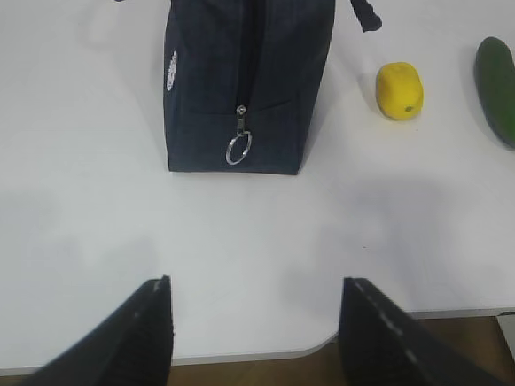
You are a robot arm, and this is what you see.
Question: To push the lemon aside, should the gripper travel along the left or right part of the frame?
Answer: right

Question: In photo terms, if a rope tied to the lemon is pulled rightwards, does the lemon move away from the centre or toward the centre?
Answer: away from the centre

